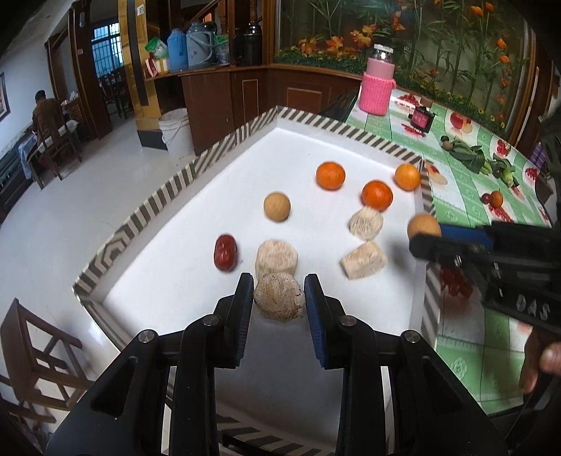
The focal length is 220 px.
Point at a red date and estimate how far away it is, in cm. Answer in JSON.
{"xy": [225, 253], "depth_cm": 14.4}
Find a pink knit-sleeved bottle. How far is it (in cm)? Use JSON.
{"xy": [377, 82], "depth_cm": 37.7}
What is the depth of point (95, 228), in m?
1.122
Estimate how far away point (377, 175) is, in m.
0.250
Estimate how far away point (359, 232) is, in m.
0.178
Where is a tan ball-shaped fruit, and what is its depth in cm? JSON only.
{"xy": [276, 206], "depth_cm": 17.5}
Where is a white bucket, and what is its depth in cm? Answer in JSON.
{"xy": [175, 132], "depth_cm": 147.8}
